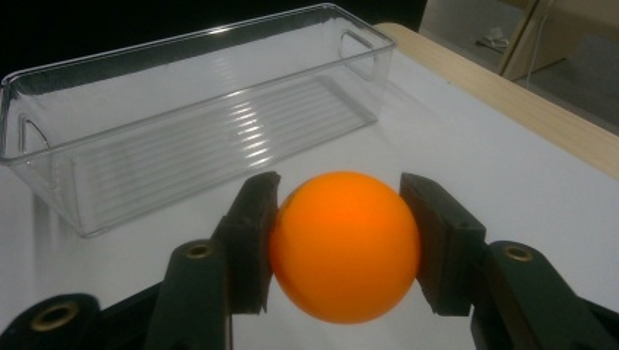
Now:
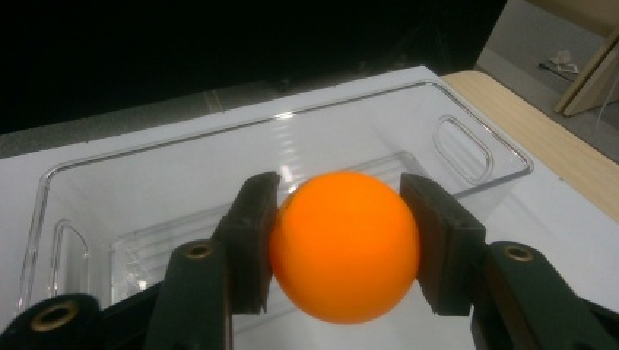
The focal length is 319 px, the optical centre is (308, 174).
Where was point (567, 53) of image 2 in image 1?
[499, 29]
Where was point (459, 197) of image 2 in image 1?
[339, 63]
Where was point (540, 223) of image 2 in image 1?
[432, 111]
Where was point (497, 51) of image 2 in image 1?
[437, 33]
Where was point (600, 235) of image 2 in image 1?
[476, 114]
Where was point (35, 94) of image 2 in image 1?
out of view
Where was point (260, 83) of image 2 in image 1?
hidden
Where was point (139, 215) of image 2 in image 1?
[95, 131]
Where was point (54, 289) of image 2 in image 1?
[25, 153]
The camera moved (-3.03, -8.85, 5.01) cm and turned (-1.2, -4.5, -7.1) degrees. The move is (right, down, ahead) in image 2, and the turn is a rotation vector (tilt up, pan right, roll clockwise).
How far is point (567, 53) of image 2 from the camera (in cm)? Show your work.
Same point in image 1: (499, 29)
Lens distortion: small
Without the rotation = (499, 29) rotated by (1.2, 4.5, 7.1) degrees = (555, 41)
Disparity in x = 555 − 567 = -12 px
Pixels from centre = 555 − 308 = 247 px
Depth = (focal length × move right − pixels from centre × move ahead) / disparity = (319 × (-3.03) − 247 × 5.01) / (-12) = (-966.57 − 1237.47) / (-12) = -2204.04 / (-12) = 183.7 cm
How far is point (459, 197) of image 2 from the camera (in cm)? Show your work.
Same point in image 1: (339, 63)
Lens distortion: small
Without the rotation = (339, 63) rotated by (1.2, 4.5, 7.1) degrees = (379, 60)
Disparity in y = 60 − 197 = -137 px
Pixels from centre = 60 − 174 = -114 px
Depth = (focal length × move down − pixels from centre × move ahead) / disparity = (319 × (-8.85) − (-114) × 5.01) / (-137) = (-2823.15 − (-571.14)) / (-137) = -2252.01 / (-137) = 16.4 cm
